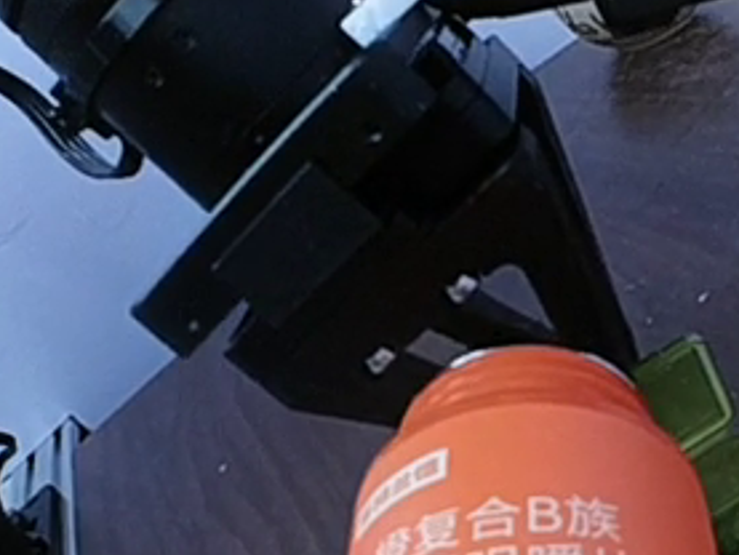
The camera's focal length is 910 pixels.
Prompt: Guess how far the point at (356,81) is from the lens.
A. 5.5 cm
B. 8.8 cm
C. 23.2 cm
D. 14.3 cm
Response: D

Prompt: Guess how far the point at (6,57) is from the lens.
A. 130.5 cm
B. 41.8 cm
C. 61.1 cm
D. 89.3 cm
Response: C

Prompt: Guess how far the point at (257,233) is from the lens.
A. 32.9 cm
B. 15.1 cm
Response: B

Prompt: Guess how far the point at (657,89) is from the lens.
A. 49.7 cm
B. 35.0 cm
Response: A

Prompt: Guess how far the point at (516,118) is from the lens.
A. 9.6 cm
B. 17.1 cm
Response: B

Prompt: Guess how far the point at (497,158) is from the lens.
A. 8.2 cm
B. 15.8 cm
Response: B

